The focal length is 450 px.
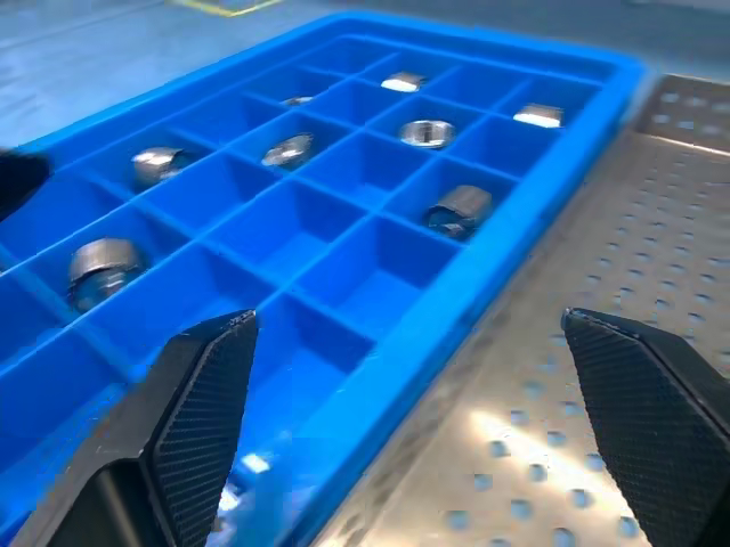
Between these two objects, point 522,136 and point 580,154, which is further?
point 522,136

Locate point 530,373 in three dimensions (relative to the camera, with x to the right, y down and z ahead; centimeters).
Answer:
(7.2, 4.2, 19.1)

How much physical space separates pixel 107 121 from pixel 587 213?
0.895 feet

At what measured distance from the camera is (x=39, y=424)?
0.167 m

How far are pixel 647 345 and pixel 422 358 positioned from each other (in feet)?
0.195

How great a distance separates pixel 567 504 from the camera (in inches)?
6.07

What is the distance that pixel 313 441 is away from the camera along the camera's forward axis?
108 millimetres

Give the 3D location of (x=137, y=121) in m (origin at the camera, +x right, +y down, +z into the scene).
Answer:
(-0.125, -0.086, 0.252)

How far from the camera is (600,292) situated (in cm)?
22.1

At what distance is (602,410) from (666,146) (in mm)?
293

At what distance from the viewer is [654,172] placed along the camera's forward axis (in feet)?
0.936

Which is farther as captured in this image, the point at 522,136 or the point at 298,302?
the point at 522,136

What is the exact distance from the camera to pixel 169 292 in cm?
19.2

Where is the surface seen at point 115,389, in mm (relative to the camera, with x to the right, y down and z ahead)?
(-100, 47, 183)

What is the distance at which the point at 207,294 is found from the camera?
21.0 cm

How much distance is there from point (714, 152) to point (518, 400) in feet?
0.796

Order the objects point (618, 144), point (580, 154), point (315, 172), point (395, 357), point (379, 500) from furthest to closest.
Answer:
point (618, 144), point (315, 172), point (580, 154), point (379, 500), point (395, 357)

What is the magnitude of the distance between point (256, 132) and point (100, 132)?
8.1 cm

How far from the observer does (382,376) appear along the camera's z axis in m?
0.121

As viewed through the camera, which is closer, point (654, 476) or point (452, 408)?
point (654, 476)

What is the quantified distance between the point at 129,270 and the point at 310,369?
93 millimetres

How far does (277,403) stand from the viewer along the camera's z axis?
0.586 ft

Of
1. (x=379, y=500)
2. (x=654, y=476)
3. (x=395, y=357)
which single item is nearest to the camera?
(x=654, y=476)
